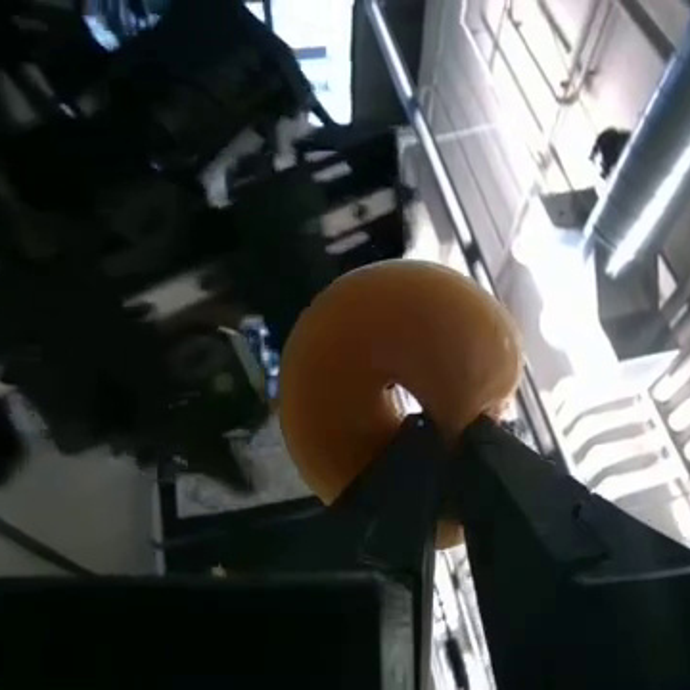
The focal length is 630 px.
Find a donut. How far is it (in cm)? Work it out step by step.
Pixel: (405, 326)
Edges: (278, 415), (505, 312)
Size in pixels = sqrt((505 - 278)**2 + (415 - 312)**2) = 249 px
Real size ~ 4.5 cm
Depth = focal length * real size / size in pixels = 630 * 4.5 / 249 = 11.4 cm
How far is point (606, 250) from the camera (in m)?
2.59
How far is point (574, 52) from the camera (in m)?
3.25
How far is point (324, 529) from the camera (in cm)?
6.6
